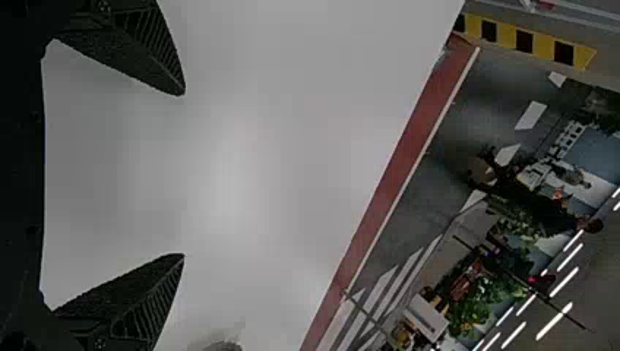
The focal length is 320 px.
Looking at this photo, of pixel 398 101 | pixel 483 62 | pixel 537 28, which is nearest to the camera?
pixel 398 101

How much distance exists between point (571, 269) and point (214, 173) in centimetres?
1119.7

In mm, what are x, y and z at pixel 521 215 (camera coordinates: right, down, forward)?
(5134, 1009, 7638)

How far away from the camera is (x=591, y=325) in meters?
5.39

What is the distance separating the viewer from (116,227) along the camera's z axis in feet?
0.72

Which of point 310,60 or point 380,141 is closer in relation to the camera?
point 310,60

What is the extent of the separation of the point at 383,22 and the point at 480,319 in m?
11.15

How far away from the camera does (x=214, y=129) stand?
0.763ft

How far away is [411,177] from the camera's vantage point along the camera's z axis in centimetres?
313.0

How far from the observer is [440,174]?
148.09 inches

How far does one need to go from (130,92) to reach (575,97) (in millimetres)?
11269

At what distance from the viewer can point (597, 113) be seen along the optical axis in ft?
36.27

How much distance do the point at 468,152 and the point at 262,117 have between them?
173.59 inches

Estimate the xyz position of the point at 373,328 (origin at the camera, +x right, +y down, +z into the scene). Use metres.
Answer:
(1.243, 3.020, 6.174)

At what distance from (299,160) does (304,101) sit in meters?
0.07

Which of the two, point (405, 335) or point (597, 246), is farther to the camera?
point (597, 246)

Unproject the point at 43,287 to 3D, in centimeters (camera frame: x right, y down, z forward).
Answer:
(-17.6, 7.5, 20.7)

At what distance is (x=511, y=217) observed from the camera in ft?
25.09

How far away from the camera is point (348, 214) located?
48.6 centimetres

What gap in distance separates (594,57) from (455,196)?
3.76 meters

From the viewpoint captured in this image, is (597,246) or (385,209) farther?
(597,246)

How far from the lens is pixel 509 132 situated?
5.37 metres

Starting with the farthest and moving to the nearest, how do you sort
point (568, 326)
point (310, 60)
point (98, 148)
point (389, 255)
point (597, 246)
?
point (597, 246)
point (568, 326)
point (389, 255)
point (310, 60)
point (98, 148)
